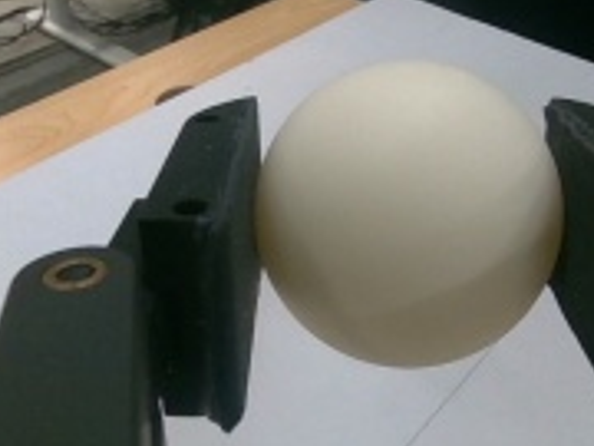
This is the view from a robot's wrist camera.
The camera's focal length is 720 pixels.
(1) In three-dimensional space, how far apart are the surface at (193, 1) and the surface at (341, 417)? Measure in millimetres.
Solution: 1961 millimetres
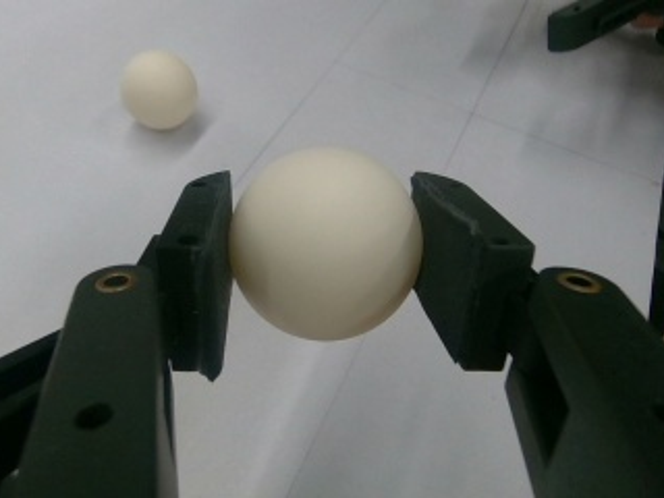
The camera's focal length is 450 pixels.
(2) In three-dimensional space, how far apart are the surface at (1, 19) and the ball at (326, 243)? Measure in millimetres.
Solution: 340 millimetres
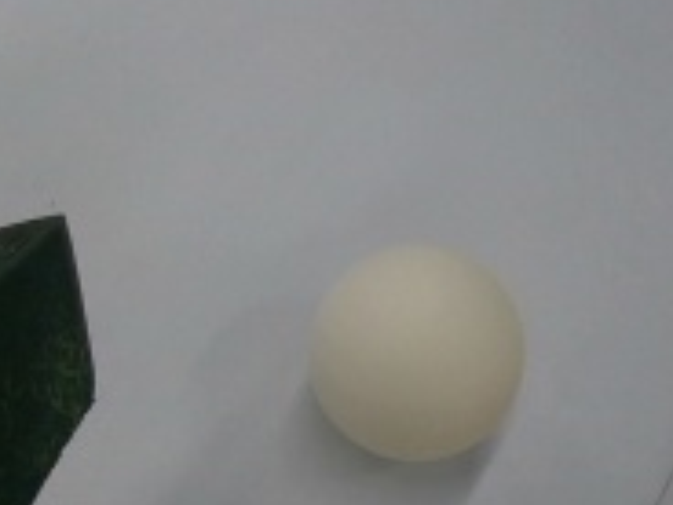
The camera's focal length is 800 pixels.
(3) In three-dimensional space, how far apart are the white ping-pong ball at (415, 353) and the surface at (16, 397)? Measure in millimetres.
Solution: 68 millimetres
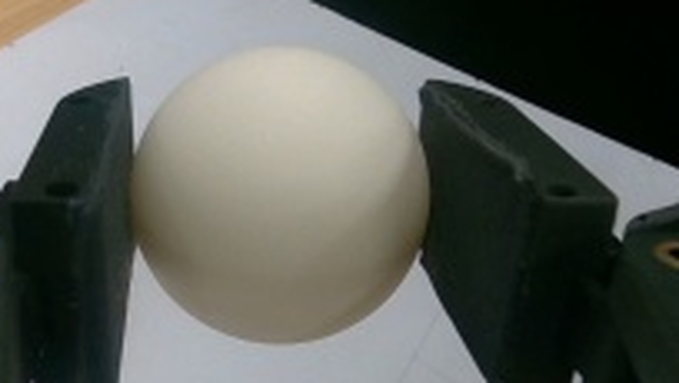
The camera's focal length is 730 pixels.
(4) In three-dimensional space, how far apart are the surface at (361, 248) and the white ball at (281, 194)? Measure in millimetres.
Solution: 13 millimetres
